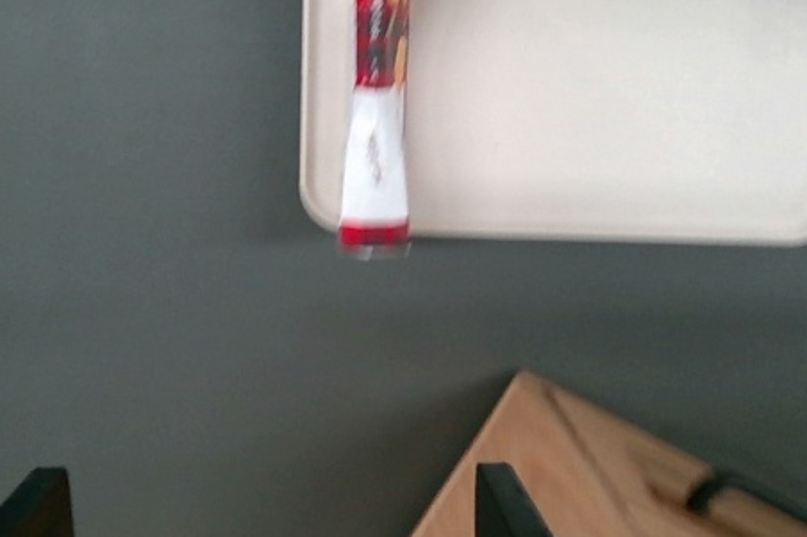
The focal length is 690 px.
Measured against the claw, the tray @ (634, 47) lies right.
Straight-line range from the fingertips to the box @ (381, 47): 0.258 m.
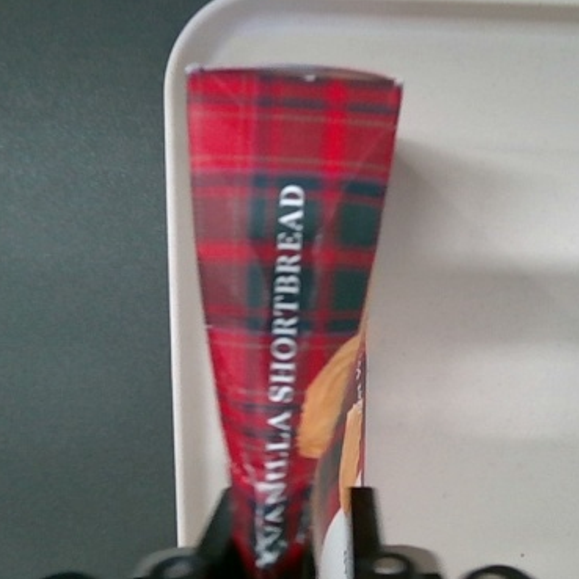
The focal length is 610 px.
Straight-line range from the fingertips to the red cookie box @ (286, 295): 0.076 m.
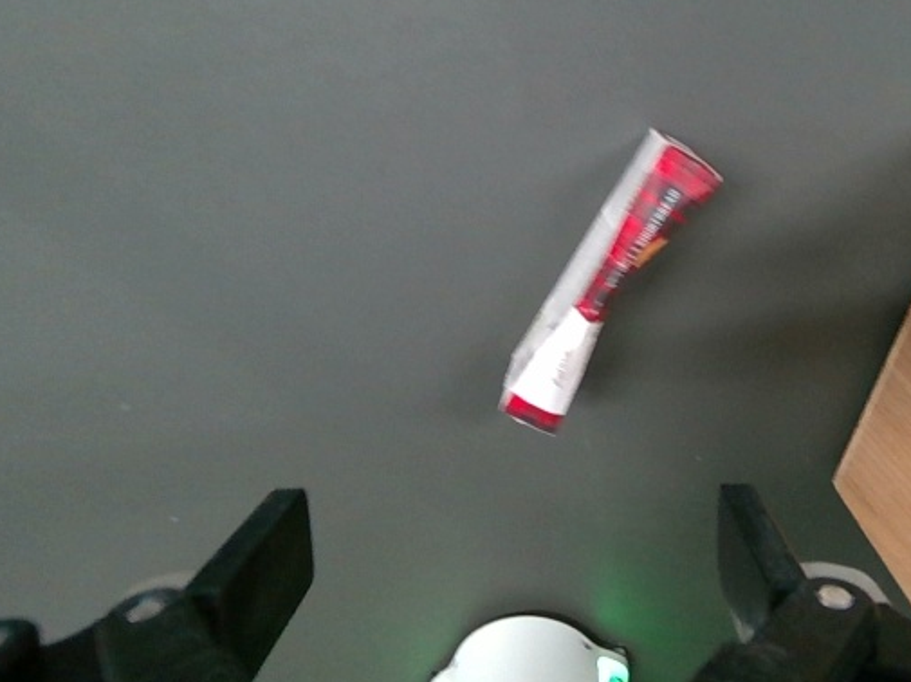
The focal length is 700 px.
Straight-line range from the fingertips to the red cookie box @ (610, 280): 0.280 m.
